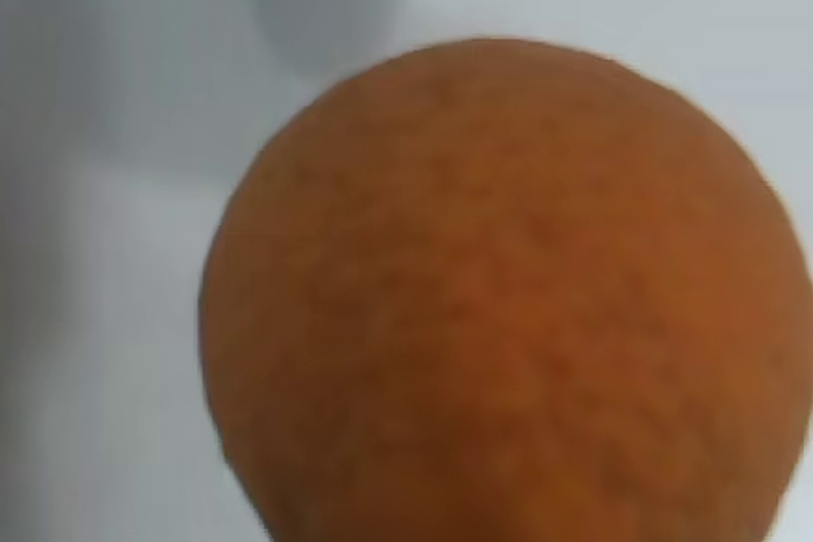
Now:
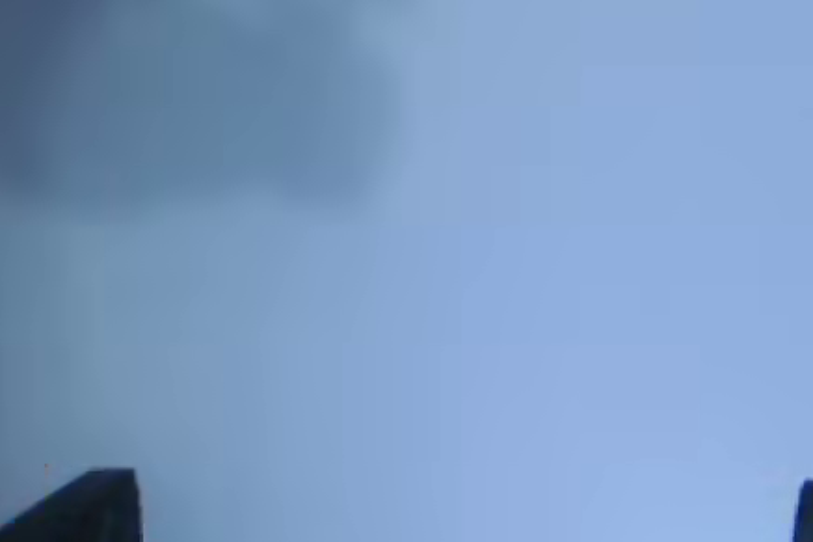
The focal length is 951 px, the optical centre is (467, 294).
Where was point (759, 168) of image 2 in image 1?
out of view
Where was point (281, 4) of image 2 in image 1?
out of view
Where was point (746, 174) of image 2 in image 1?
out of view
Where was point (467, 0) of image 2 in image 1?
out of view
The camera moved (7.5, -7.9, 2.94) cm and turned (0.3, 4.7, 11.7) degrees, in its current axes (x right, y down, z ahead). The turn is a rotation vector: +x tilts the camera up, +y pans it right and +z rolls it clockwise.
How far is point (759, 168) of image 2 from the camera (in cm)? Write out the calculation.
Match in image 1: out of view, so can't triangulate
Depth by eye ~ 30.8 cm
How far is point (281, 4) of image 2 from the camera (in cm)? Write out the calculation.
Match in image 1: out of view, so can't triangulate
Depth by eye ~ 31.5 cm
